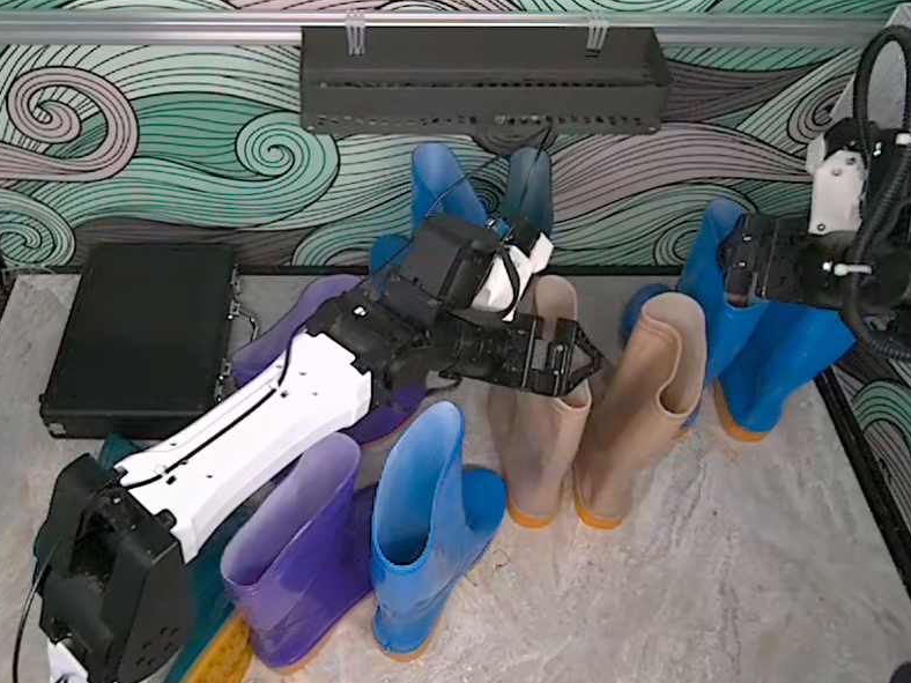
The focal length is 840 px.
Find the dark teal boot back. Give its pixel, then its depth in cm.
(528, 202), 103.6 cm
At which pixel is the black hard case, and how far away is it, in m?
(150, 328), 1.098 m
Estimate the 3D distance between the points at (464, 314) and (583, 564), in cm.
40.3
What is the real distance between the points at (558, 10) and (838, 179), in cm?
43.3
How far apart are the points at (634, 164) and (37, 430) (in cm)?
85.6
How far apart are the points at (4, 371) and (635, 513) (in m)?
0.823
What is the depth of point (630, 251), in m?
1.254
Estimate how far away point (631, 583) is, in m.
0.928
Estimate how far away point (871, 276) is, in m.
0.533
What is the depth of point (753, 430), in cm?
104.4
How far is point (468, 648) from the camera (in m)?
0.884
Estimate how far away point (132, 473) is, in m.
0.512
